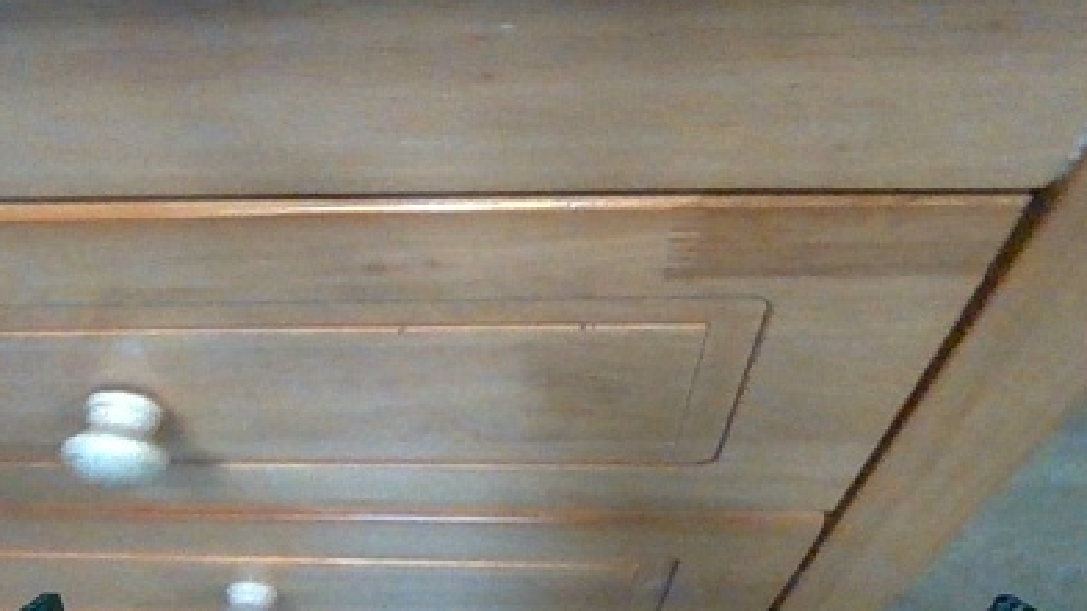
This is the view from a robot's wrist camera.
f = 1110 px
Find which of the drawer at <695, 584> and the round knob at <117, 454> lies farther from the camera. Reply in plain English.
Of the drawer at <695, 584> and the round knob at <117, 454>, the one sitting further away is the drawer.

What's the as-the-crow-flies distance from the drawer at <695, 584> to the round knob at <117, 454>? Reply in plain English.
The estimated distance from the round knob at <117, 454> to the drawer at <695, 584> is 0.209 m.

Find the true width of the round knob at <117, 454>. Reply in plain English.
The physical width of the round knob at <117, 454> comes out to 0.018 m.

